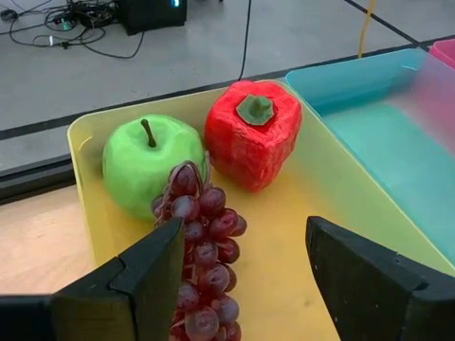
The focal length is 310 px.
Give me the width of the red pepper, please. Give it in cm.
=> ~6.8 cm
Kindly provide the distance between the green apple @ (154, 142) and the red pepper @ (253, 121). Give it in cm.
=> ~7.4 cm
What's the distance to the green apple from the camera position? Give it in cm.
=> ~20.3 cm
